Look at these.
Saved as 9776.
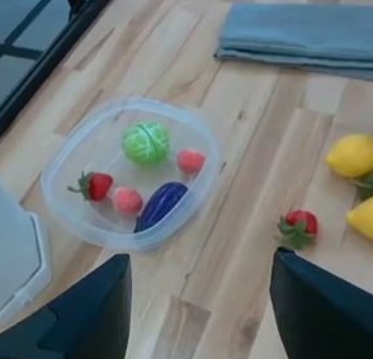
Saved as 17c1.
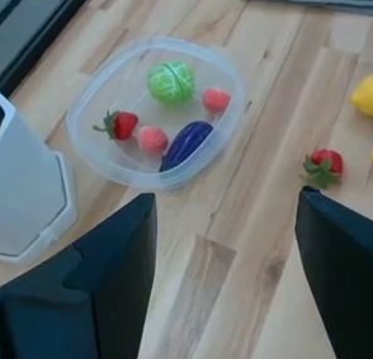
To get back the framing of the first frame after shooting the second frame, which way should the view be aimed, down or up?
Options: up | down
up
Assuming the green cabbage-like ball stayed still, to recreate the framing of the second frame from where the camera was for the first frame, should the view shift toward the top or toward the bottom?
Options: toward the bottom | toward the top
toward the bottom
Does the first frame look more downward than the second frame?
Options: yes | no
no
